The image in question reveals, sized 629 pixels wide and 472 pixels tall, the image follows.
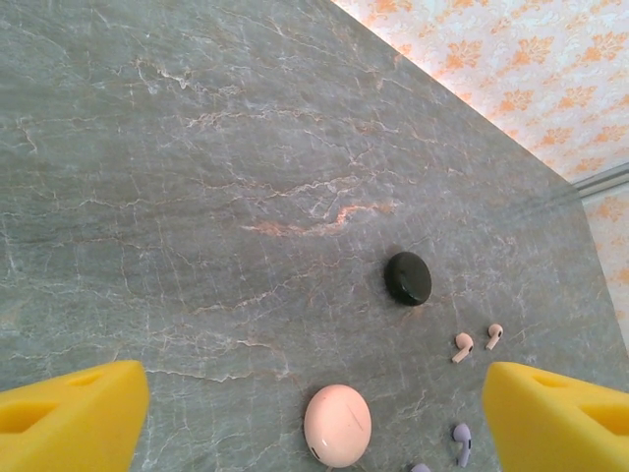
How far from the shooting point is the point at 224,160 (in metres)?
0.281

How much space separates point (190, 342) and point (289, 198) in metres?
0.135

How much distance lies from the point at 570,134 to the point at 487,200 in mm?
309

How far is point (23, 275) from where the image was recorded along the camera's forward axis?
187 mm

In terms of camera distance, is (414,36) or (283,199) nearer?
(283,199)

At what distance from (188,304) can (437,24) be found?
47.7 centimetres

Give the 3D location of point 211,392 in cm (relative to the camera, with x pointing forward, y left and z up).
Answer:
(22.4, 5.7, -9.0)

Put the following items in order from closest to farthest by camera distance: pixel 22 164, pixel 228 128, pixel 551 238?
1. pixel 22 164
2. pixel 228 128
3. pixel 551 238

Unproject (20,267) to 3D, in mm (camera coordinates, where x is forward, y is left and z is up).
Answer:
(188, 142, -15)

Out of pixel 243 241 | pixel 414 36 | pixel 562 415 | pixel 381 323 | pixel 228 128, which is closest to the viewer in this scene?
pixel 562 415

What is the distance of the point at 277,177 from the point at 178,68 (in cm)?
10.8

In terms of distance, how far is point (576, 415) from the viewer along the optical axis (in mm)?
65

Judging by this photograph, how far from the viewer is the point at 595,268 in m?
0.698

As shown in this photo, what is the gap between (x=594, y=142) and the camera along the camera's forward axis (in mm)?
705

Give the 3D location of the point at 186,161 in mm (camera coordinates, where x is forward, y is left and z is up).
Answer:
(262, 84, 51)

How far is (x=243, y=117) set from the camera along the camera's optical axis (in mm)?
306

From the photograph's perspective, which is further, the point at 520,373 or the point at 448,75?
the point at 448,75

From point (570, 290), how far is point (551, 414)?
2.107 feet

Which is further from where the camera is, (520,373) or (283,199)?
(283,199)

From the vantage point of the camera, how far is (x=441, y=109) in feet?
1.730

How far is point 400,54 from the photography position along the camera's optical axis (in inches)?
19.91

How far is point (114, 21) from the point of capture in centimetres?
26.3

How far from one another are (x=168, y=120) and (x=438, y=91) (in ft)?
1.343
